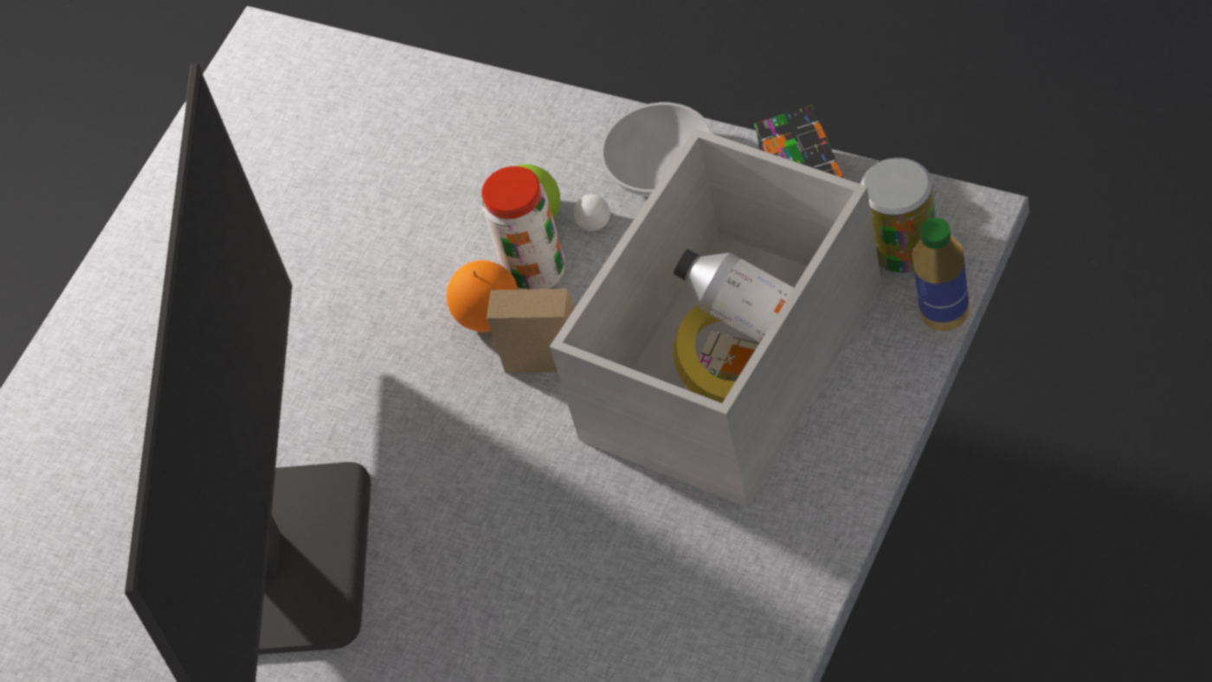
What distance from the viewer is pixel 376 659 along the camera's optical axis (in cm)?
288.2

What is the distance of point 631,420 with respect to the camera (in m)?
2.89

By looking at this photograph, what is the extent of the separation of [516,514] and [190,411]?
43.3 cm

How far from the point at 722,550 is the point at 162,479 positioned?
0.62 meters

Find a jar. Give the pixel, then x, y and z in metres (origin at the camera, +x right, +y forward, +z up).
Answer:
(523, 228), at (-0.086, 3.016, 0.118)

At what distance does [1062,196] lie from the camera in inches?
154.09

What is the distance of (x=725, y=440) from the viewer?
2822mm

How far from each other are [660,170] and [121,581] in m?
0.73

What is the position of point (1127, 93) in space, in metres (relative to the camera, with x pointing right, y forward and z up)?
(0.722, 3.999, 0.343)

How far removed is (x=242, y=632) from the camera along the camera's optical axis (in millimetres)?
2767

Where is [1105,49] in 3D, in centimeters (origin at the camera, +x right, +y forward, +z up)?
(69.9, 405.0, 40.8)

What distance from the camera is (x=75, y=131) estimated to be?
168.53 inches

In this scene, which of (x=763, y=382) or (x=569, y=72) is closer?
(x=763, y=382)

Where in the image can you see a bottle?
[734, 291]

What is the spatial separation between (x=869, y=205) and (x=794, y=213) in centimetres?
10.0

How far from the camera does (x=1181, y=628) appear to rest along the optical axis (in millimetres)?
3509

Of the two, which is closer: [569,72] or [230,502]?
[230,502]

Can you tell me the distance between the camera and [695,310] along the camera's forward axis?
294.4 cm

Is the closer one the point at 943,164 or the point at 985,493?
the point at 985,493
